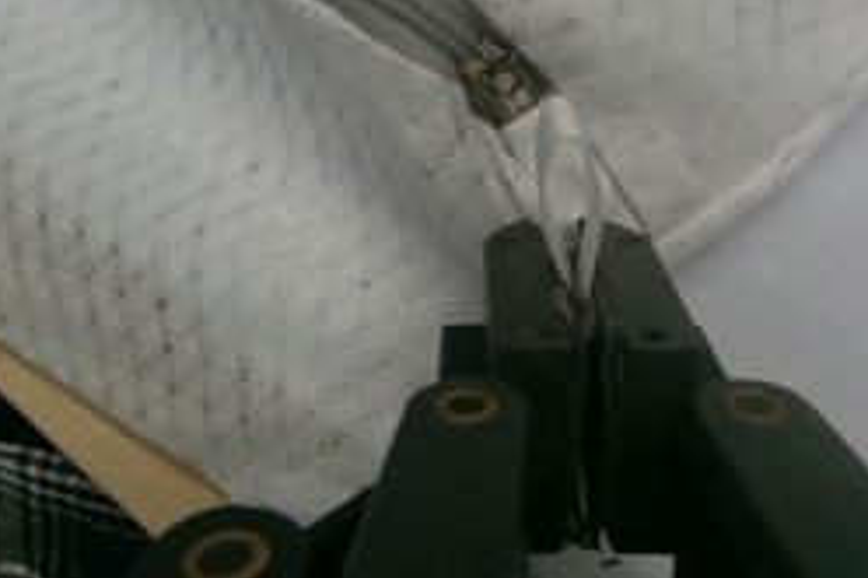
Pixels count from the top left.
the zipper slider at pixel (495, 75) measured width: 1 centimeter
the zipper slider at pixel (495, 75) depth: 12 centimeters
